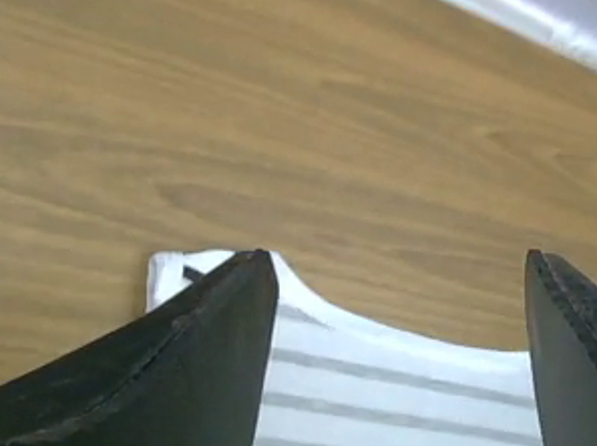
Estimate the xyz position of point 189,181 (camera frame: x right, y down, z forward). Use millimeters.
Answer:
(-44, -18, 341)

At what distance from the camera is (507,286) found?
0.400 meters

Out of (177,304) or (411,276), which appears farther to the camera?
(411,276)

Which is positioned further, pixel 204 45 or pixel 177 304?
pixel 204 45

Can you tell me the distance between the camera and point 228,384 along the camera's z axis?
12.3 centimetres

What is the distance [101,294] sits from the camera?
321 mm

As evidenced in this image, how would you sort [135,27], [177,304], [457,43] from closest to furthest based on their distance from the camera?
[177,304] < [135,27] < [457,43]

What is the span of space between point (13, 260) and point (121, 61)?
9.0 cm

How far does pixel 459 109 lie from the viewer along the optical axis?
40.5cm

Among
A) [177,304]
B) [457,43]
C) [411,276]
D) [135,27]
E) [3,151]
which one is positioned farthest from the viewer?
[457,43]

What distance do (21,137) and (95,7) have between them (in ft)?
0.207

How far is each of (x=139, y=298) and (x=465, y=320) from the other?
15.7cm

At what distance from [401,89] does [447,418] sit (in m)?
0.163

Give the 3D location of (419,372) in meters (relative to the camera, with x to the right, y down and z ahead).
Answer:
(0.057, 0.070, 0.370)

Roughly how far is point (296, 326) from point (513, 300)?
0.400 feet

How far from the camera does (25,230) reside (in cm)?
31.4

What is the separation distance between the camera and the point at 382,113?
385mm

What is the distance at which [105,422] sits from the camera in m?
0.080

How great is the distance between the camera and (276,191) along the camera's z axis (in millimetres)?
356

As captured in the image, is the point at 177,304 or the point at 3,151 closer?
the point at 177,304

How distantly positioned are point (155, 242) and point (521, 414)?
200 mm

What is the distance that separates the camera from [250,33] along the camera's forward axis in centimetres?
36.3

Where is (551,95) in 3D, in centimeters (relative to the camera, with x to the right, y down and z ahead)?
(14.5, -7.3, 43.4)
